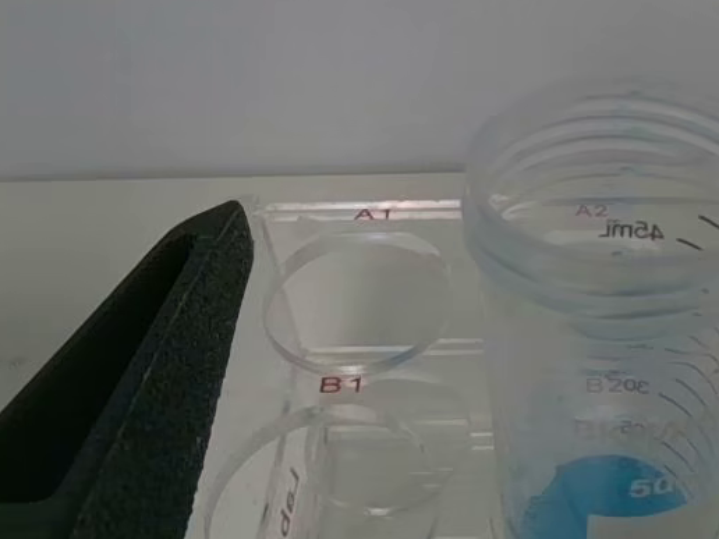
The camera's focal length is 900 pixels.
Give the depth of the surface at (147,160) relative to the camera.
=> 12.0 in.
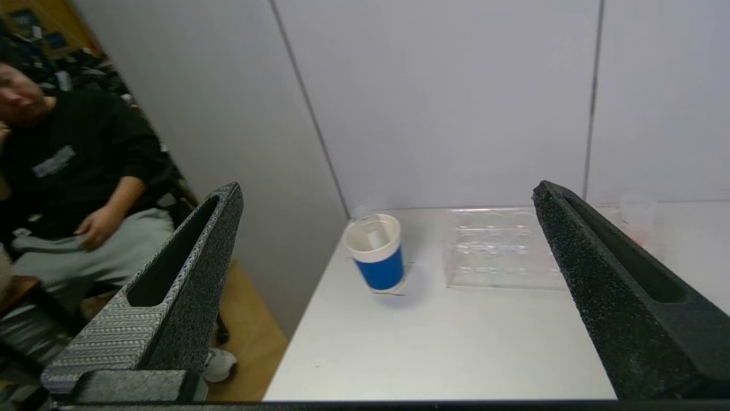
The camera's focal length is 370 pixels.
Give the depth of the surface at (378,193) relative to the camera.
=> 27.2 in.
